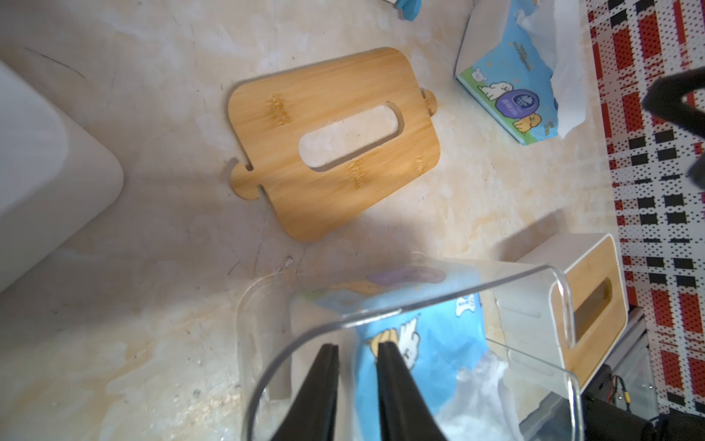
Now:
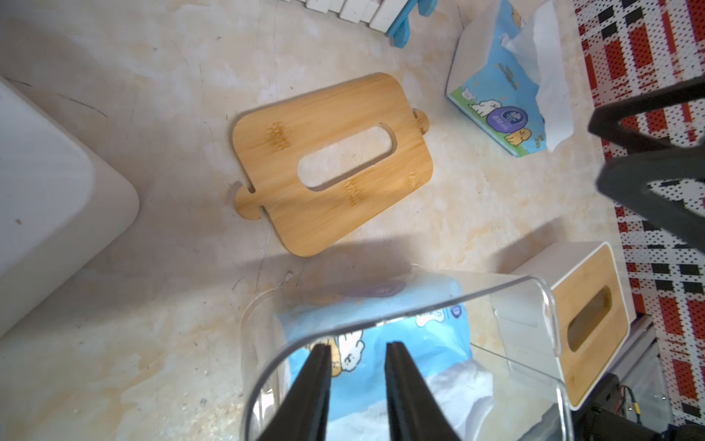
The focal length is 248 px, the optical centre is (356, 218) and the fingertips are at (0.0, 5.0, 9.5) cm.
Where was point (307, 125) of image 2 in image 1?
[310, 100]
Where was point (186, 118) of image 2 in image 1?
[176, 84]
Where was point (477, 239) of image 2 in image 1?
[481, 228]
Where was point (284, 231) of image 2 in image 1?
[284, 214]
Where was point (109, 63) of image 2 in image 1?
[87, 15]
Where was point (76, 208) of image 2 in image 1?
[47, 177]
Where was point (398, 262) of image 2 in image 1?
[402, 250]
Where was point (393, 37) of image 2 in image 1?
[402, 9]
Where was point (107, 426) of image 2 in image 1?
[90, 419]
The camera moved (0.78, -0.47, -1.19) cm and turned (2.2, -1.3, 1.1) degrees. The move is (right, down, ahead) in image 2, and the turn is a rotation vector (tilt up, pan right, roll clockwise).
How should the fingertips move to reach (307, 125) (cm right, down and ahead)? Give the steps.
Match in image 1: (310, 100)
Lens distortion: small
Without the rotation = (310, 100) rotated by (-2.2, 1.3, -1.1) degrees = (314, 113)
Parallax in y = 113 - 125 = -12 px
Pixels from centre = 113 - 218 = -105 px
Depth = (focal length * move down - pixels from centre * move ahead) / parallax = (248 * (-0.47) - (-105) * (-1.19)) / (-12) = (-116.56 - 124.95) / (-12) = -241.51 / (-12) = 20.1 cm
Right of the camera: about -4.0 cm
Down from the camera: about -7.1 cm
Offset = (right, down, depth) - fingertips = (-4.0, -7.1, 20.1) - (0.0, 5.0, 9.5) = (-4.0, -12.1, 10.6) cm
Is that point where the fingertips would close? no
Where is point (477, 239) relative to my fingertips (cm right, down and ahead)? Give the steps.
Match in image 1: (481, 228)
Lens distortion: small
Without the rotation = (481, 228) rotated by (-2.2, 1.3, -1.1) degrees = (489, 235)
Parallax in x = 489 - 477 = 12 px
Pixels from centre = 489 - 356 = 133 px
Depth = (focal length * move right - pixels from centre * move ahead) / parallax = (248 * 0.78 - 133 * (-1.19)) / 12 = (193.44 - (-158.27)) / 12 = 351.71 / 12 = 29.3 cm
Right of the camera: about 14.3 cm
Down from the camera: about 2.3 cm
Offset = (right, down, depth) - fingertips = (14.3, 2.3, 29.3) - (0.0, 5.0, 9.5) = (14.3, -2.7, 19.8) cm
Is that point where the fingertips would close? no
